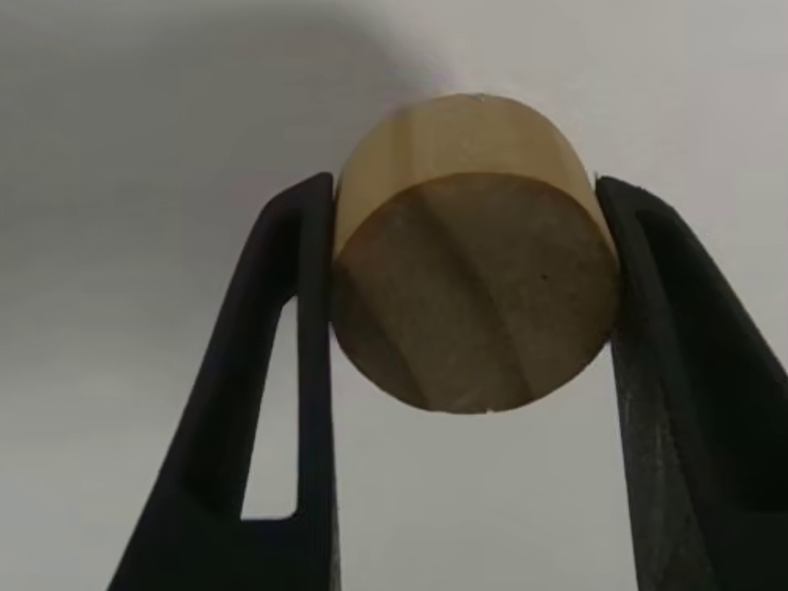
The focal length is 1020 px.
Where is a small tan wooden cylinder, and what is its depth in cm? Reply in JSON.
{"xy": [478, 267], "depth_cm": 11.1}
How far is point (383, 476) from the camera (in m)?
0.185
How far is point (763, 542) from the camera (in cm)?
7.7
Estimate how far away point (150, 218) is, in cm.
16.3
